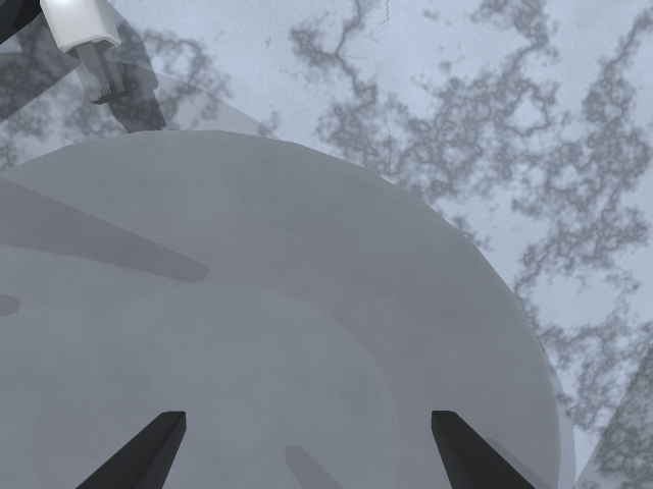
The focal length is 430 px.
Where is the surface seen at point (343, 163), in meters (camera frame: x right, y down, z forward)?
(0.005, -0.023, 0.121)

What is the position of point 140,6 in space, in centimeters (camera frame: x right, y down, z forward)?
(-5.7, -7.3, 13.3)

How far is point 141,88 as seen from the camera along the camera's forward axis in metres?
0.137

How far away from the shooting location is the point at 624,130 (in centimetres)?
14.9

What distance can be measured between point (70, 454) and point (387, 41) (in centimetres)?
18.4

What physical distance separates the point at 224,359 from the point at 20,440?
79 millimetres

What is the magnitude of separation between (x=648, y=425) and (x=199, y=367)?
0.590ft

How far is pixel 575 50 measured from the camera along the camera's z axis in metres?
0.143

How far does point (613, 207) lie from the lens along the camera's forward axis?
0.507 feet

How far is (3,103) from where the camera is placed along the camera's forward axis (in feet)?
0.446

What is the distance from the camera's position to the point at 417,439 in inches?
6.41

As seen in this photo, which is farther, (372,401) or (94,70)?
(372,401)

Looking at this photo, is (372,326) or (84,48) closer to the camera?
(84,48)

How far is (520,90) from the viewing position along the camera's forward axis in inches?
5.68

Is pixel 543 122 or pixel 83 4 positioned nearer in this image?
pixel 83 4

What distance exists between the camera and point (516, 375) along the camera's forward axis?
0.142 meters

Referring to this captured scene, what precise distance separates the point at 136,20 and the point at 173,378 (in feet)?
0.392
